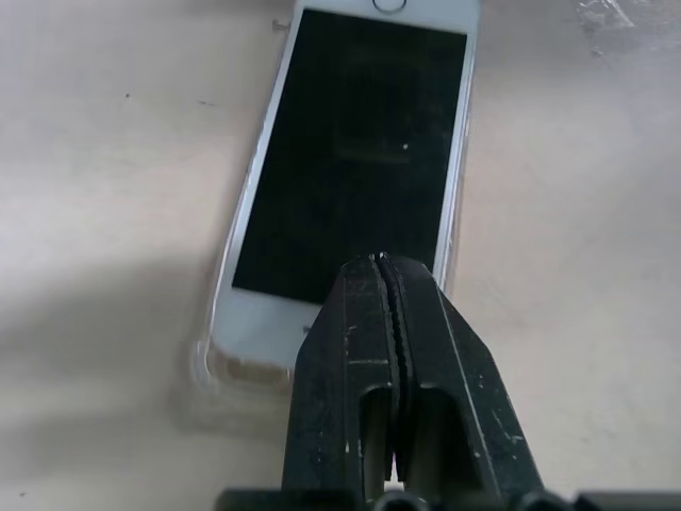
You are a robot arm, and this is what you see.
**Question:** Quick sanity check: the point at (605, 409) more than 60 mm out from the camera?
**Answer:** yes

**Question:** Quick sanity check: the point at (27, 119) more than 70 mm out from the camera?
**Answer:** yes

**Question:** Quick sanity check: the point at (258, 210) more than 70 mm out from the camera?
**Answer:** yes

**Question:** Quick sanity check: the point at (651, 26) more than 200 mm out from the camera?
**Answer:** no

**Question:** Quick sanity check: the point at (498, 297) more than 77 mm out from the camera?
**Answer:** yes

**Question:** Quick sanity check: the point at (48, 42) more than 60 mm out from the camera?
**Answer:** yes

